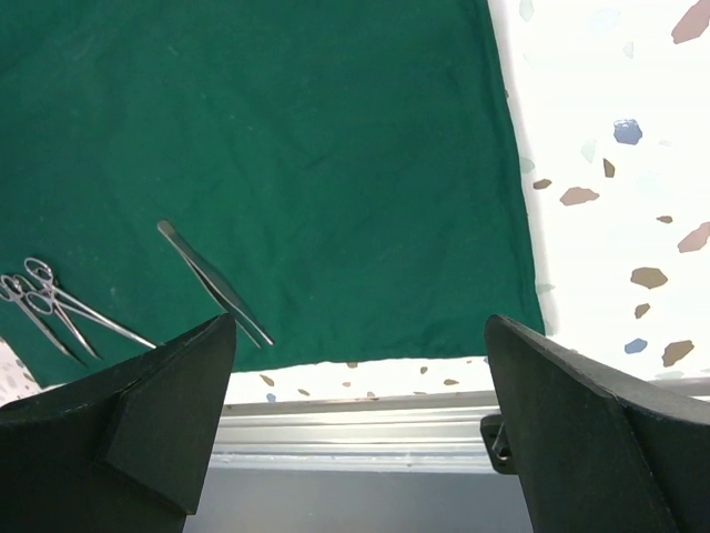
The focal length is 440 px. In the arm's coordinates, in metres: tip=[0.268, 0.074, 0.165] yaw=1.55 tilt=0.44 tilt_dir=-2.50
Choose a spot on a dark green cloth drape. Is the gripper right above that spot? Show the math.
Dark green cloth drape: pixel (324, 144)
Going straight down, the gripper lands at: (429, 182)
Error right in the picture ≈ -0.069 m
Error up in the picture ≈ 0.019 m
Picture right, in the arm's axes = (cos(yaw), sin(yaw)) = (cos(1.55), sin(1.55)) = (0.021, 1.000)
Picture up, in the arm's axes = (-sin(yaw), cos(yaw)) = (-1.000, 0.021)
Move = error right · picture right + error up · picture up = -0.069 · (0.021, 1.000) + 0.019 · (-1.000, 0.021) = (-0.020, -0.069) m
New position = tip + move = (0.268, 0.074) + (-0.020, -0.069) = (0.248, 0.005) m
Distance to move = √((-0.020)² + (-0.069)²) = 0.072 m
Lined up (within 0.02 m)? 0.072 ≥ 0.02, so no
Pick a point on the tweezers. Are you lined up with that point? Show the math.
Tweezers: pixel (211, 278)
Going straight down, the gripper lands at: (429, 182)
Error right in the picture ≈ -0.180 m
Error up in the picture ≈ -0.103 m
Picture right, in the arm's axes = (cos(yaw), sin(yaw)) = (cos(1.55), sin(1.55)) = (0.021, 1.000)
Picture up, in the arm's axes = (-sin(yaw), cos(yaw)) = (-1.000, 0.021)
Move = error right · picture right + error up · picture up = -0.180 · (0.021, 1.000) + (-0.103) · (-1.000, 0.021) = (0.099, -0.182) m
New position = tip + move = (0.268, 0.074) + (0.099, -0.182) = (0.367, -0.108) m
Distance to move = √(0.099² + (-0.182)²) = 0.207 m
Lined up (within 0.02 m)? 0.207 ≥ 0.02, so no
